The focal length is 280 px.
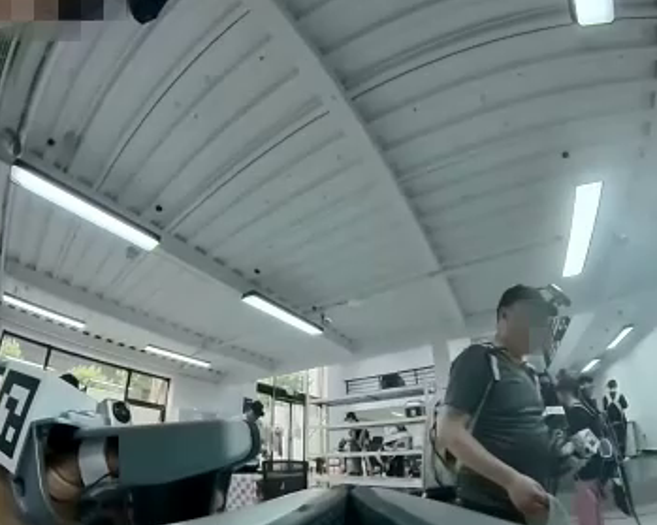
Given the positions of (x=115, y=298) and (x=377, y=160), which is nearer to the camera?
(x=377, y=160)

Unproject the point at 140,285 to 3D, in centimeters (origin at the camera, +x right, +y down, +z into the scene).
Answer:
(-240.5, 17.4, 335.2)

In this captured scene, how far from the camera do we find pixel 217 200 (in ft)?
7.95

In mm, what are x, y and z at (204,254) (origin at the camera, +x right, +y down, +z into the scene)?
(-1301, -118, 2954)

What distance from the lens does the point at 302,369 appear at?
16.316 feet

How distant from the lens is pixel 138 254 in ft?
9.49

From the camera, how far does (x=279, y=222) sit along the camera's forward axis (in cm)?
265.0

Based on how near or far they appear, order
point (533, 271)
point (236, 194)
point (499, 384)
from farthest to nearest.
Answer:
point (533, 271) → point (236, 194) → point (499, 384)

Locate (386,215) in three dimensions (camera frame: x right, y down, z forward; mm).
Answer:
(506, -424, 2541)

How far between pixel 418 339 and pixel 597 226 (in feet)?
9.49

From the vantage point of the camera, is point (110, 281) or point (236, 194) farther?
point (110, 281)

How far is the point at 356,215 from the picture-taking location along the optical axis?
2.56 m

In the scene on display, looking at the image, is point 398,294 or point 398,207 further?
point 398,294

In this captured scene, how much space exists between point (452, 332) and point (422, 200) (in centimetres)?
252.2

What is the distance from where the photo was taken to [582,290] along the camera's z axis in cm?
315.5

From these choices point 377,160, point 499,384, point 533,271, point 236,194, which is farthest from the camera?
point 533,271

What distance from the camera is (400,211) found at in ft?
7.35

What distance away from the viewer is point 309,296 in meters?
3.58

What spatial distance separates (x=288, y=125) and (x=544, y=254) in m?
2.84

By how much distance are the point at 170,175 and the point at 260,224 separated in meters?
0.87

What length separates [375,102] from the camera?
1.81 meters

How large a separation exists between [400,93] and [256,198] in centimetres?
133.8

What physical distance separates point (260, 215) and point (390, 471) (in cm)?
386.1
